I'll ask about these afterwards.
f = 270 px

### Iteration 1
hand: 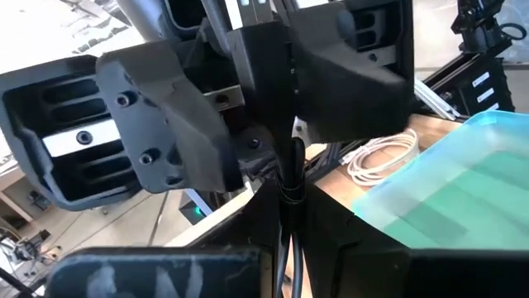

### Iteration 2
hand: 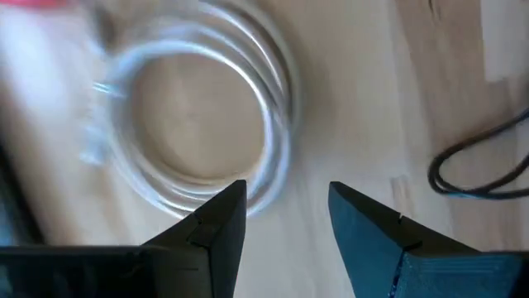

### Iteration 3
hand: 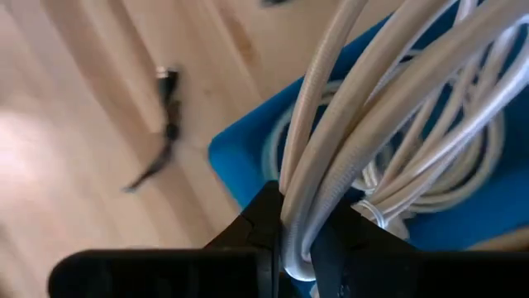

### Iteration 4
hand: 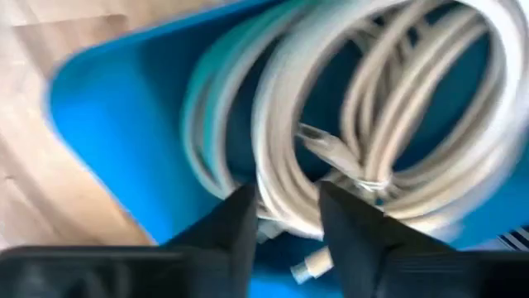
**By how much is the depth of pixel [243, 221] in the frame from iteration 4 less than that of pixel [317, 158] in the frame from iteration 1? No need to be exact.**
627 millimetres

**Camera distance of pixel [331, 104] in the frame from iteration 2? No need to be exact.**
174 millimetres

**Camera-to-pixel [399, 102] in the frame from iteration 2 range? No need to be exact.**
165 millimetres

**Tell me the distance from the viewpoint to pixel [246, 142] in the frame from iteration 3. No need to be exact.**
258 millimetres

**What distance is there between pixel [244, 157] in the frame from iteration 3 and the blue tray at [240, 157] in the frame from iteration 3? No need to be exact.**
5 millimetres

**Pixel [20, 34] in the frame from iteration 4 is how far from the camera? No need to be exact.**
121 millimetres

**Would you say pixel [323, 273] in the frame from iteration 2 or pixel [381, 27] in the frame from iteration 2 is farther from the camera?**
pixel [323, 273] in the frame from iteration 2

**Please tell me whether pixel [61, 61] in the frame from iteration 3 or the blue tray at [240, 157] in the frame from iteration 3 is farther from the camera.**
pixel [61, 61] in the frame from iteration 3

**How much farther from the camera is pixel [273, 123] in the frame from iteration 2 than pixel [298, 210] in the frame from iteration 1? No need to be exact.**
93 millimetres

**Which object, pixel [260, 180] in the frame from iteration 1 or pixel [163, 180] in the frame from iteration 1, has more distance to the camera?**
pixel [260, 180] in the frame from iteration 1

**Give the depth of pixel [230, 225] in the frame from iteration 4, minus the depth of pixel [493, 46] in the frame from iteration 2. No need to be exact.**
-79 millimetres

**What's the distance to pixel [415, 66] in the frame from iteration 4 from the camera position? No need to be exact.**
138 millimetres

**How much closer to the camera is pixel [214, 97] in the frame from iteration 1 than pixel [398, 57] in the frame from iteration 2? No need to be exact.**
29 millimetres

